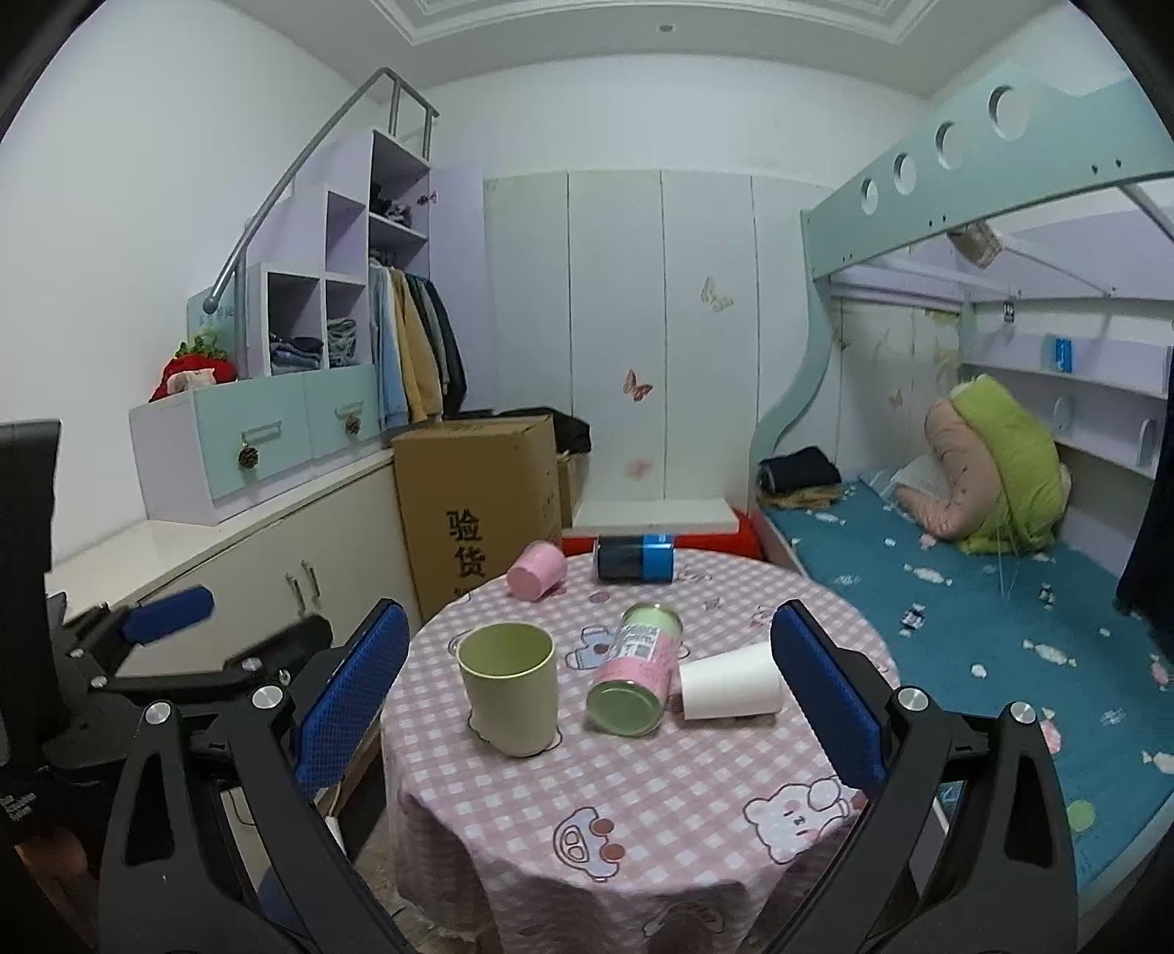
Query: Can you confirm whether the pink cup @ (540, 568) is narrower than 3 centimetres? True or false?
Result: False.
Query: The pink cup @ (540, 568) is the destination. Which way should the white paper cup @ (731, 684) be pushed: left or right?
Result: Left.
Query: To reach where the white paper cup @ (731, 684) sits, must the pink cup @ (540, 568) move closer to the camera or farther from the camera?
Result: Closer.
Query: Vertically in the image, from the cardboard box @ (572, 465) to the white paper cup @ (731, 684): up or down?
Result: Down.
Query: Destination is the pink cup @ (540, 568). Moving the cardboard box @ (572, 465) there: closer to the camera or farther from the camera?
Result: Closer.
